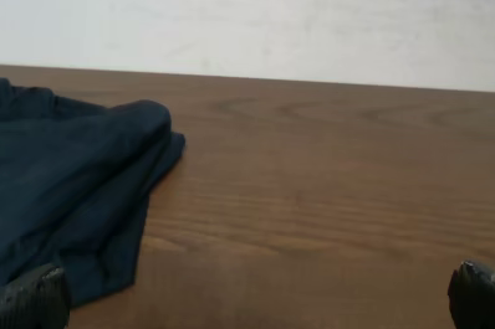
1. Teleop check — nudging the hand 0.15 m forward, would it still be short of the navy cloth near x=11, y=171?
Yes.
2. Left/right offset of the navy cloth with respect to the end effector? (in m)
Left by 0.187 m.
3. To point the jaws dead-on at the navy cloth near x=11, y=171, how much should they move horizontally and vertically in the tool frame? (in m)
Left by 0.187 m, then down by 0.080 m.
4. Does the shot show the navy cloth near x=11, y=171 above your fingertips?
Yes.
